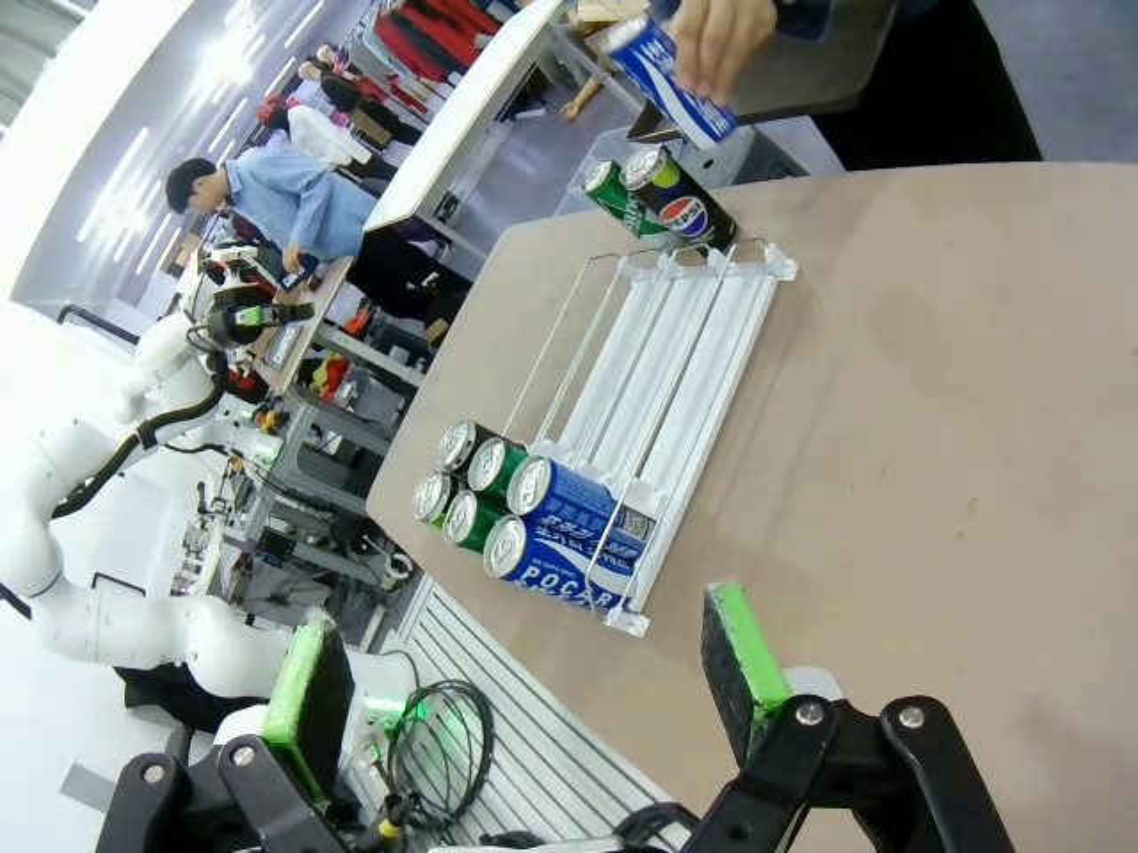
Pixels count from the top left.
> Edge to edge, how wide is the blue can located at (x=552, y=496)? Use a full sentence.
For the blue can located at (x=552, y=496), the width is 0.051 m.
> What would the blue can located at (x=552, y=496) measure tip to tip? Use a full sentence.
The overall length of the blue can located at (x=552, y=496) works out to 0.130 m.
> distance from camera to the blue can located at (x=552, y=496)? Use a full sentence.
The blue can located at (x=552, y=496) has a depth from the camera of 0.503 m.
